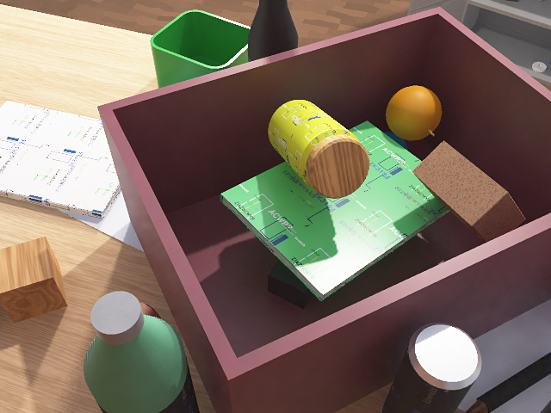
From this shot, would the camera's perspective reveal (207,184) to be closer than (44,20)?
Yes

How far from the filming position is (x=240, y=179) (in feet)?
2.24

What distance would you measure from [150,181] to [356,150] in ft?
0.78

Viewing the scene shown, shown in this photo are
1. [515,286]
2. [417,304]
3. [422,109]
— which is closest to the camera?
[417,304]

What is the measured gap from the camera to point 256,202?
22.09 inches

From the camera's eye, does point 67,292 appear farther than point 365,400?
Yes

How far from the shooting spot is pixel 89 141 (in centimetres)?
73.1

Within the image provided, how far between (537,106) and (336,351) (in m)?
0.33

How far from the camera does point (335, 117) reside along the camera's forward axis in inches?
26.99

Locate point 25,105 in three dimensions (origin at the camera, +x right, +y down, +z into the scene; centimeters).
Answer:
(-34.2, -13.8, 77.7)

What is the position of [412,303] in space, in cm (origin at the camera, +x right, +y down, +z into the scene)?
(10.1, 7.1, 41.7)

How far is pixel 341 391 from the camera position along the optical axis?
19.00 inches

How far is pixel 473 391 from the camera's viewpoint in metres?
0.53

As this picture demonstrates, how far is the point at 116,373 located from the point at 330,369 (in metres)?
0.16

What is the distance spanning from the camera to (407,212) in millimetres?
578

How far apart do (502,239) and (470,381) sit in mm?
110

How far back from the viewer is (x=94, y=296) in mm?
596
